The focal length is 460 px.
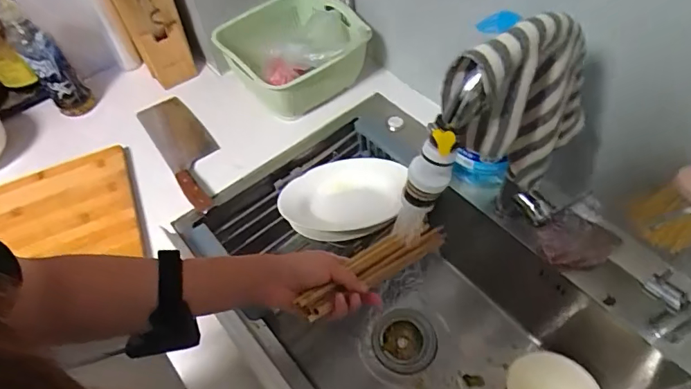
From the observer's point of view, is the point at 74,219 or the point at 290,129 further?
the point at 290,129

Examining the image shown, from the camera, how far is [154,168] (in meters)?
0.788

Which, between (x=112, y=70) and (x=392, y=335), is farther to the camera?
(x=112, y=70)

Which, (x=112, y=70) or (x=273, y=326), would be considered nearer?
(x=273, y=326)

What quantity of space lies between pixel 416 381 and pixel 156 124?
2.523ft

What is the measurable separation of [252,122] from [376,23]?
0.327 m

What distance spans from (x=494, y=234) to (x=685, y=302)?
31.8 centimetres

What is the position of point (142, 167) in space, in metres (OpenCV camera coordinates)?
(-0.349, -0.047, 0.795)

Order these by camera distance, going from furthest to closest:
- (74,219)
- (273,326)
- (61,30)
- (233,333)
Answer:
(61,30) > (74,219) > (273,326) > (233,333)

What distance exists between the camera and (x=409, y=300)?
858 mm

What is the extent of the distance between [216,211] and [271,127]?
21.9 cm

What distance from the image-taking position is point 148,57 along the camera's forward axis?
0.893 metres

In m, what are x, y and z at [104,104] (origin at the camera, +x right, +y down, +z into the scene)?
(-0.468, -0.174, 0.898)

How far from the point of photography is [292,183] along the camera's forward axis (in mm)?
796

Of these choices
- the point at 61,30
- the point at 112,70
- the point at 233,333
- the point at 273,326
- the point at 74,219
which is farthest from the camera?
the point at 112,70

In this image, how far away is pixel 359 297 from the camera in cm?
50.7

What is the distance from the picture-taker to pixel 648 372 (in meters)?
0.700

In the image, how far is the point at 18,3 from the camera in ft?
2.592

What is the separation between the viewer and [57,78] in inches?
32.11

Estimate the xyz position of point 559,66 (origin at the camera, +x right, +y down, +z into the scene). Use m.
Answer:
(0.205, -0.122, 0.441)

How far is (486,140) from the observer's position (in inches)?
18.52

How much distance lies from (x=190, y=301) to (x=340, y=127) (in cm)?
49.0

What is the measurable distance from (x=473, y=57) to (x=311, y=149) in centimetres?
47.7
